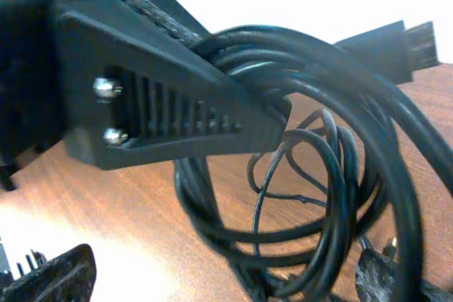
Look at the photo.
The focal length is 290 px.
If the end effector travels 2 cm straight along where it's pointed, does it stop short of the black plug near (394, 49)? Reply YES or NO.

NO

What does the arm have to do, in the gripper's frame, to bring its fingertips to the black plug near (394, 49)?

Right 4.4 cm, up 6.6 cm, forward 0.9 cm

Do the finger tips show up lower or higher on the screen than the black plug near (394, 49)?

Lower

